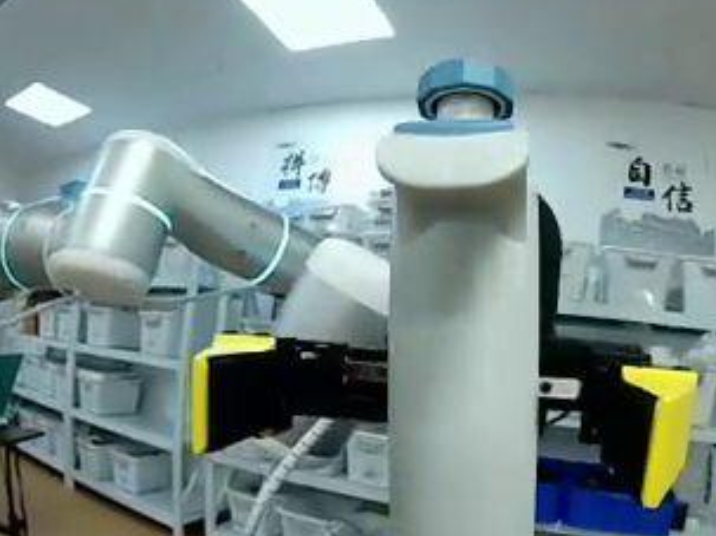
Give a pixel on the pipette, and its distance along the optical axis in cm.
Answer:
(461, 485), 7.0 cm

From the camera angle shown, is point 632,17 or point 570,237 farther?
point 570,237

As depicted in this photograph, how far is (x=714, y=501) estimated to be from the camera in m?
1.597

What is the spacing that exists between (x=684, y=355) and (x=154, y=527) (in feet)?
9.029

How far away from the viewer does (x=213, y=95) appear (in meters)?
3.149

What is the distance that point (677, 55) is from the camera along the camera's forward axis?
1.842 m

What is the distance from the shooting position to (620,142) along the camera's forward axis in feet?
7.521

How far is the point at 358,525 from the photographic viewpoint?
201.4 centimetres

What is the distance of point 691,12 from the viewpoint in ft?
5.066

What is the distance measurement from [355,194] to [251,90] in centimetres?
103.1

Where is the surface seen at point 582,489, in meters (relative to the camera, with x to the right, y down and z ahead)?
(0.775, 0.767, 1.487)

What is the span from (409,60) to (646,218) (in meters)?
1.464

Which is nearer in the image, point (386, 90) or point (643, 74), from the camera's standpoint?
point (643, 74)

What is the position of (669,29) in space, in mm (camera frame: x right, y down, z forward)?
(1256, -1139, 1703)

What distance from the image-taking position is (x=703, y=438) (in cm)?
137.5

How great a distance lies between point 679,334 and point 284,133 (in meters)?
2.574

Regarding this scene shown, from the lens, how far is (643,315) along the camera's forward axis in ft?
5.244

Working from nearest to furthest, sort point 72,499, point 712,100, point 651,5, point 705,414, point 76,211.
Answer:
point 76,211 < point 705,414 < point 651,5 < point 712,100 < point 72,499
